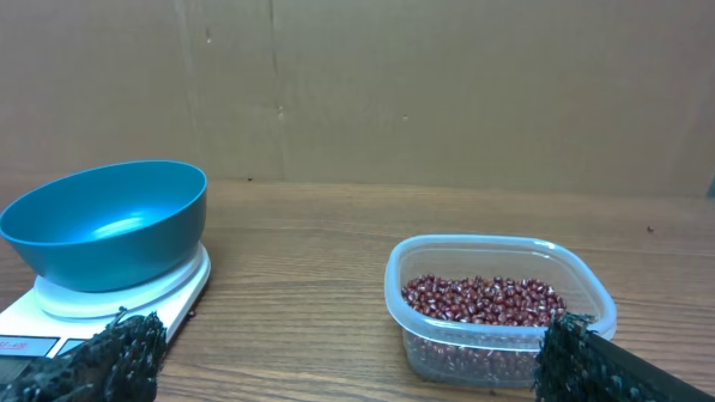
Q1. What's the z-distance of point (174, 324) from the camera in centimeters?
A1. About 32.8 cm.

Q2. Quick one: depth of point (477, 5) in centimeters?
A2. Close to 50.4 cm.

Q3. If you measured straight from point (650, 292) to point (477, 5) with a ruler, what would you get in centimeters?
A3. roughly 39.2 cm

